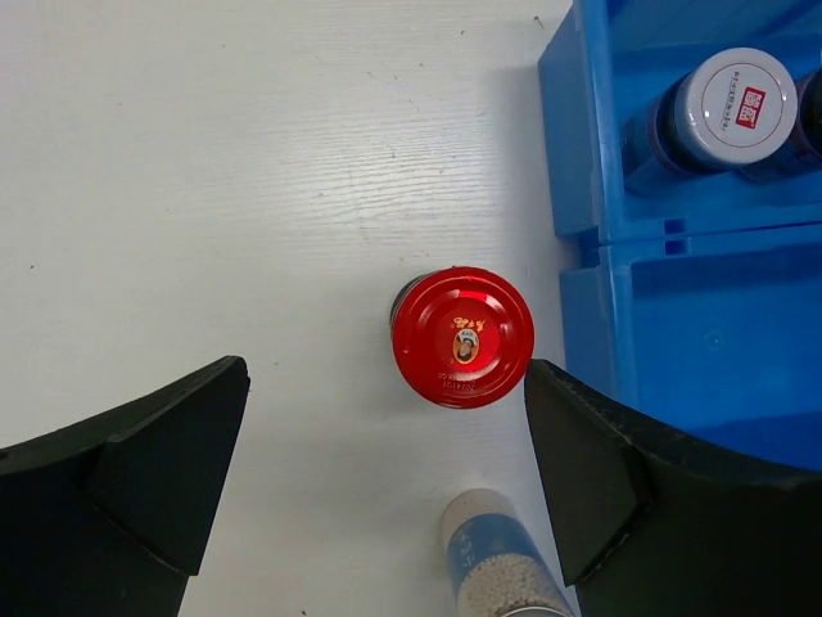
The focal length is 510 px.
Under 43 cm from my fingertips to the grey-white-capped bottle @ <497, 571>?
Yes
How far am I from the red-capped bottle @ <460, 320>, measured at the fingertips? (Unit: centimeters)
8.8
